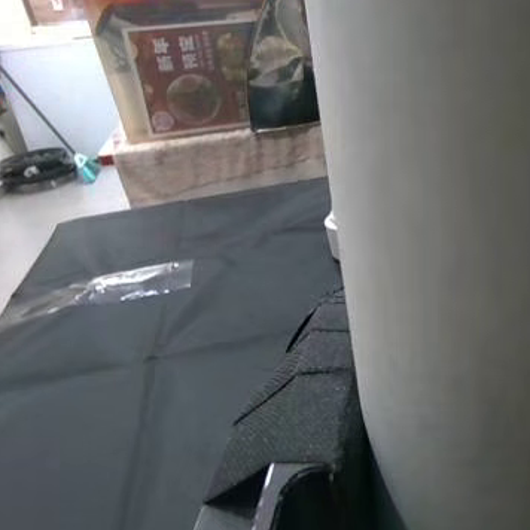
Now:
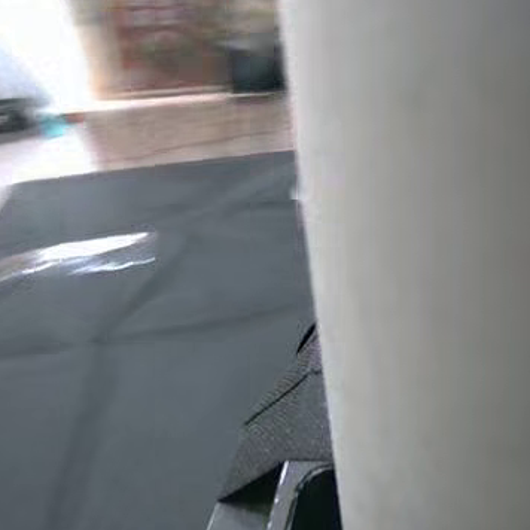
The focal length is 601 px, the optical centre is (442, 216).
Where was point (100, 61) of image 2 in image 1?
[129, 107]
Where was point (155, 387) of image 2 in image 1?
[205, 398]
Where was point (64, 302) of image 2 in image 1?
[115, 327]
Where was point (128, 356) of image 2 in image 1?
[178, 372]
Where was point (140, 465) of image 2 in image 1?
[198, 467]
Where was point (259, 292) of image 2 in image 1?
[295, 308]
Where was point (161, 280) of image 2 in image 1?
[203, 302]
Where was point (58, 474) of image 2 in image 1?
[124, 478]
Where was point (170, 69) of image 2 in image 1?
[194, 110]
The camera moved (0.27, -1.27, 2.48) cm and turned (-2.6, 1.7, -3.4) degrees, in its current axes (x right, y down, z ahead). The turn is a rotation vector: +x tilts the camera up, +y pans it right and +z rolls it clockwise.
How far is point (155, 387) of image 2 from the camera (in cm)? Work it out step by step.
Match in image 1: (205, 398)
Lens distortion: small
With the camera's turn undone = (205, 398) rotated by (2.6, -1.7, 3.4) degrees = (178, 356)
Shift in y = 356 - 387 = -31 px
Pixels from centre = 356 - 216 = 140 px
Depth = (focal length * move down - pixels from centre * move ahead) / shift = (601 * (-1.27) - 140 * 2.48) / (-31) = (-763.27 - 347.2) / (-31) = -1110.47 / (-31) = 35.8 cm
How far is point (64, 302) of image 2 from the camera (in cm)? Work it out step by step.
Match in image 1: (115, 327)
Lens distortion: small
With the camera's turn undone = (115, 327) rotated by (2.6, -1.7, 3.4) degrees = (88, 280)
Shift in x = 88 - 64 = 24 px
Pixels from centre = 88 - 442 = -354 px
Depth = (focal length * move right - pixels from centre * move ahead) / shift = (601 * 0.27 - (-354) * 2.48) / 24 = (162.27 - (-877.92)) / 24 = 1040.19 / 24 = 43.3 cm
